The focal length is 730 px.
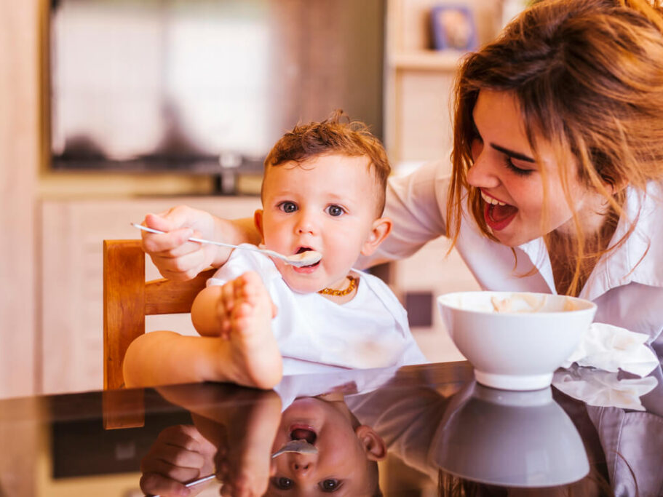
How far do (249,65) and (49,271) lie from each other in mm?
1088

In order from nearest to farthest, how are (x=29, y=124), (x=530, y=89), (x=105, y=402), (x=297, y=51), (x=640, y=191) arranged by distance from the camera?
1. (x=105, y=402)
2. (x=530, y=89)
3. (x=640, y=191)
4. (x=29, y=124)
5. (x=297, y=51)

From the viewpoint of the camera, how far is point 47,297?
2441 mm

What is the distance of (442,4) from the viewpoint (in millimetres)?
3112

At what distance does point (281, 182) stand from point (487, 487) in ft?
1.84

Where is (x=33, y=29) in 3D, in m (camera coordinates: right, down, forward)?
(-1.00, -0.74, 2.43)

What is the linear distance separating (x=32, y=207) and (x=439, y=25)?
5.88 ft

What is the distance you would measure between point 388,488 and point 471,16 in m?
2.95

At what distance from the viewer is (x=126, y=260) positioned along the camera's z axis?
35.7 inches

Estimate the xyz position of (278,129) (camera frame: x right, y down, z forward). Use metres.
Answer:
(-0.21, -0.47, 2.89)

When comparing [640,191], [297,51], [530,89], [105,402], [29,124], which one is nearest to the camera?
[105,402]

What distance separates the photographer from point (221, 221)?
103 cm

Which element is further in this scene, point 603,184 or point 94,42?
point 94,42

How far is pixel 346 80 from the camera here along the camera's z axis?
293 centimetres

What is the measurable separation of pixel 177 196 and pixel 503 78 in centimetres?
195

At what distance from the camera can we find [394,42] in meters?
3.06

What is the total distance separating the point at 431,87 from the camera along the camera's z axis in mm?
3166

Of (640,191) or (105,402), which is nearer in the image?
(105,402)

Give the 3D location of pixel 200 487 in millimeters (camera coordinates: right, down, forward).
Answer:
(-87, 158, 480)

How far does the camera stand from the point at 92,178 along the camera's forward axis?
2.79 metres

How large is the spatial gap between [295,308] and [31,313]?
176 centimetres

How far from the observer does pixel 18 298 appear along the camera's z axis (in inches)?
95.2

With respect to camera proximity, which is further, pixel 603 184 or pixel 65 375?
pixel 65 375
